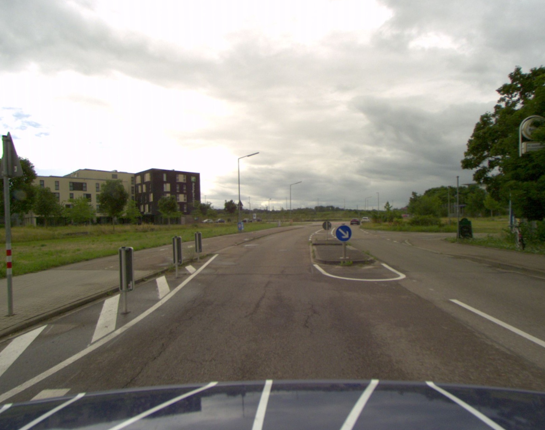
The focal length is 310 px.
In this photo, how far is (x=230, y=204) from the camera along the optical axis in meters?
70.0

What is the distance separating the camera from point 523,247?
11.8m

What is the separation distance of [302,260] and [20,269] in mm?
9766

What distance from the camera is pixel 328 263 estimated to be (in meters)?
10.8

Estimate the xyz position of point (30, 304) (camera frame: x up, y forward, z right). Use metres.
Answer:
(-1.80, 6.16, -4.86)

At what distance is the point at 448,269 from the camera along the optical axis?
10.1 metres

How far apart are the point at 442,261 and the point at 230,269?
818 cm

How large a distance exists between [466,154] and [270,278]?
20152 mm

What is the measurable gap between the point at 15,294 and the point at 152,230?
3632 cm

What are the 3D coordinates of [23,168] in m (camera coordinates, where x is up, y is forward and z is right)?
(3.68, 24.88, -19.90)

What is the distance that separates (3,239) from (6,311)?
81.2 ft

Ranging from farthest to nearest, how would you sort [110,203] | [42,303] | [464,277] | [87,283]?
[110,203] → [464,277] → [87,283] → [42,303]

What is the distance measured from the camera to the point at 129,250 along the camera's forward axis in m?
15.3

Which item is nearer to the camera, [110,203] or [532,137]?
[532,137]

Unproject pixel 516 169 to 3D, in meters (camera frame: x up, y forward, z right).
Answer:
(1.91, 13.50, 10.40)

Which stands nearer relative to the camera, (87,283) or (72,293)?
(72,293)

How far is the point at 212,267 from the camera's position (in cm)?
1087

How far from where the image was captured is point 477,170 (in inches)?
896

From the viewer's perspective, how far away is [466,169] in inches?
896

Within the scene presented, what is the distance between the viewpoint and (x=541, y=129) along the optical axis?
11.9 meters

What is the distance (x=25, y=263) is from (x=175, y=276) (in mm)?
7397

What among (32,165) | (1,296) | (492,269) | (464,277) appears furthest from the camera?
(32,165)

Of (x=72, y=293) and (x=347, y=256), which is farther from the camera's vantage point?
(x=347, y=256)
